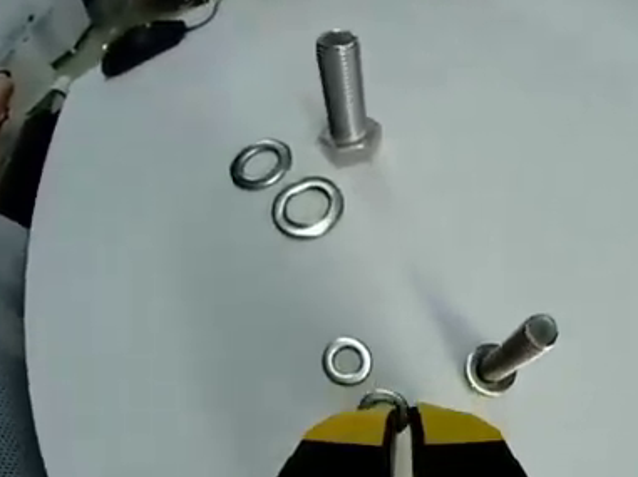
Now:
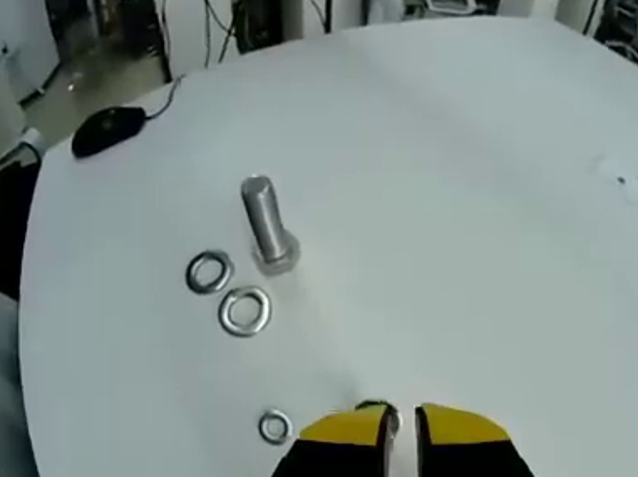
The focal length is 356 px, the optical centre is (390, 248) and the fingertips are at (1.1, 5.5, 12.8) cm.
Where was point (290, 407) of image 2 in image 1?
[368, 332]
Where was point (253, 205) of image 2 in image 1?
[330, 64]
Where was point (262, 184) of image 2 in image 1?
[344, 39]
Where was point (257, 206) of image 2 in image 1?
[335, 66]
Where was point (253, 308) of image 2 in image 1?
[319, 204]
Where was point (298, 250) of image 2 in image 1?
[379, 135]
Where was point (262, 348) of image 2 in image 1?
[329, 253]
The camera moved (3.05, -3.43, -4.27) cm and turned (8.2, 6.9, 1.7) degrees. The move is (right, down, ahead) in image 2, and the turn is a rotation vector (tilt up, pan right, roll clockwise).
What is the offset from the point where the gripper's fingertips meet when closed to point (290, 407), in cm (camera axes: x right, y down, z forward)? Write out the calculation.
In image 1: (368, 332)
Lens distortion: too large to triangulate
Estimated depth ~ 17.7 cm
Right of the camera ~ -5.5 cm
Down from the camera ~ 8.7 cm
From the fingertips = (right, down, depth) - fingertips = (-5.5, 8.7, 17.7) - (1.1, 5.5, 12.8) = (-6.6, 3.2, 4.9) cm
Would closing now pinch that exact spot? no
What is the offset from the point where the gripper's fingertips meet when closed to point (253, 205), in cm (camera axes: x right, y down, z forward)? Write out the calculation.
In image 1: (330, 64)
Lens distortion: too large to triangulate
Estimated depth ~ 18.6 cm
Right of the camera ~ -7.6 cm
Down from the camera ~ -2.4 cm
From the fingertips = (right, down, depth) - fingertips = (-7.6, -2.4, 18.6) - (1.1, 5.5, 12.8) = (-8.7, -7.9, 5.8) cm
Would closing now pinch that exact spot? no
